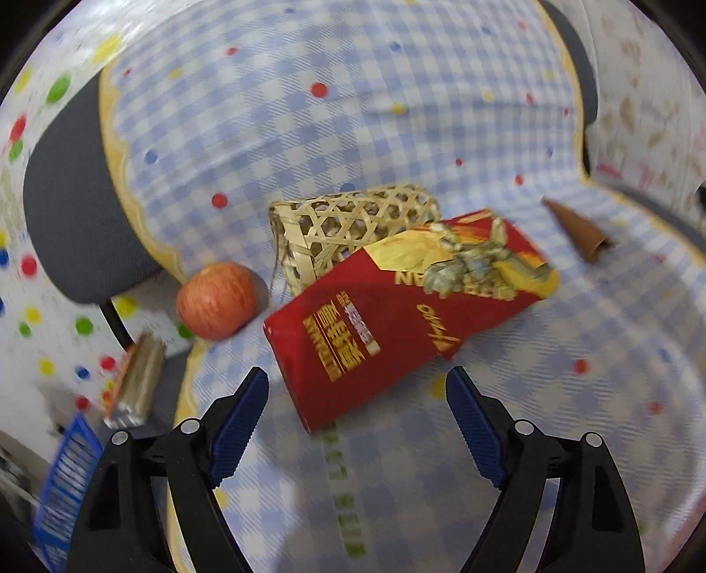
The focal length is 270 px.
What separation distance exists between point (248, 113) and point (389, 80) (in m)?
0.12

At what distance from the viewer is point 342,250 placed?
175 millimetres

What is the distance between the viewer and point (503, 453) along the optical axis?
6.1cm

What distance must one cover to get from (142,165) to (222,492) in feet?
0.88

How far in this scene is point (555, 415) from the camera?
3.96 inches

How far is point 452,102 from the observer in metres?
0.20

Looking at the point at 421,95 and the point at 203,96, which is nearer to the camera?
the point at 203,96

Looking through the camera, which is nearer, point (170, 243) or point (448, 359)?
point (448, 359)

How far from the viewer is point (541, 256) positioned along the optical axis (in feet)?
0.53

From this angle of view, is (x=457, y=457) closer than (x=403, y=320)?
Yes

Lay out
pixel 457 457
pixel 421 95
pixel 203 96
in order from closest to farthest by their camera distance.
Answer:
pixel 457 457
pixel 203 96
pixel 421 95

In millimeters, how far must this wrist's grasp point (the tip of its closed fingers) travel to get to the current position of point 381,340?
21

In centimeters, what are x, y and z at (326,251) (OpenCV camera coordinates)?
(-1.9, -3.1, 17.1)

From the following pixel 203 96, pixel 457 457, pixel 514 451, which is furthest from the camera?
pixel 203 96

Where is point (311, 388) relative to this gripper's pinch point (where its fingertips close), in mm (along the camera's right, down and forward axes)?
(-24, 14, 13)

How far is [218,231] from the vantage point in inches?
8.84

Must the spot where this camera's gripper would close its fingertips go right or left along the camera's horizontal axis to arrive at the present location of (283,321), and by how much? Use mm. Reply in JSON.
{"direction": "left", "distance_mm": 46}

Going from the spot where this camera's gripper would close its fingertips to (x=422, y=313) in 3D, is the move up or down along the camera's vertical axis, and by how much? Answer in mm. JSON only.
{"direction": "up", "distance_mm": 28}

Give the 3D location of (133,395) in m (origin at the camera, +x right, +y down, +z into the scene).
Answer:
(-0.208, 0.088, 0.179)

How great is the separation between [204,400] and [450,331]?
191mm

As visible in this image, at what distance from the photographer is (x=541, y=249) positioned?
0.20 metres

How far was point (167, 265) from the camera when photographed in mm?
230

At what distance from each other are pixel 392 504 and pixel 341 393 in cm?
6.3

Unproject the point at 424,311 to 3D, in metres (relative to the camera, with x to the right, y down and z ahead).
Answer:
(0.036, 0.006, 0.139)

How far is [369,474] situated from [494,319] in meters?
0.11

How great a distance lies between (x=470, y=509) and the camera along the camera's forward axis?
0.276 feet
